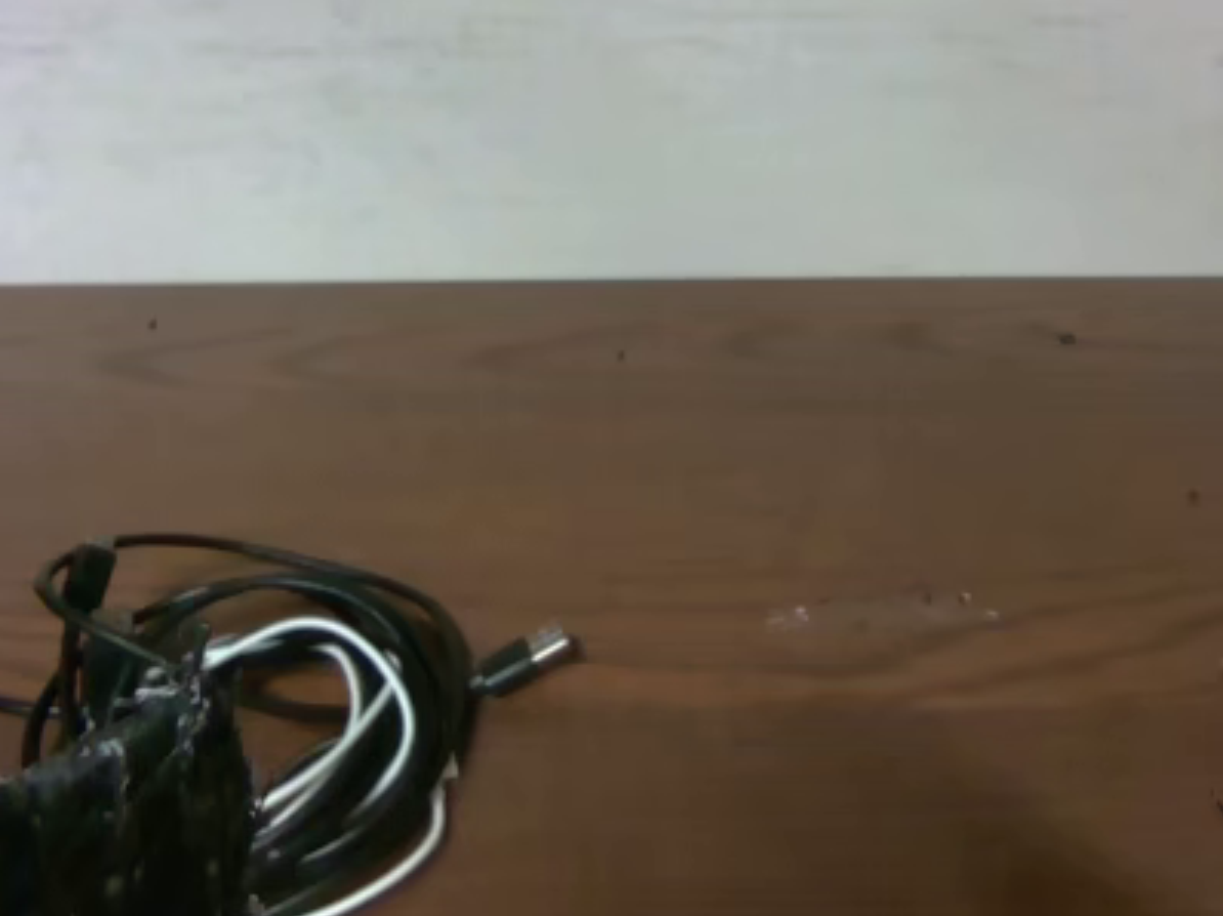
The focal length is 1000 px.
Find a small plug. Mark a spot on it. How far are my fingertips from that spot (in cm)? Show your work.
Where the fingertips would meet: at (722, 786), depth ≈ 9.5 cm
Small plug: at (539, 653), depth ≈ 32.9 cm
Ahead = object depth − fingertip depth = 32.9 − 9.5 = 23.4 cm
Right of the fingertips ≈ -6.1 cm
Down from the fingertips ≈ 4.2 cm
Distance = √(ahead² + right² + down²) = √(23.4² + (-6.1)² + 4.2²) = 24.5 cm
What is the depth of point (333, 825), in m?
0.27
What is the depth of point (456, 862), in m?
0.28
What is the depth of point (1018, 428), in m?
0.46
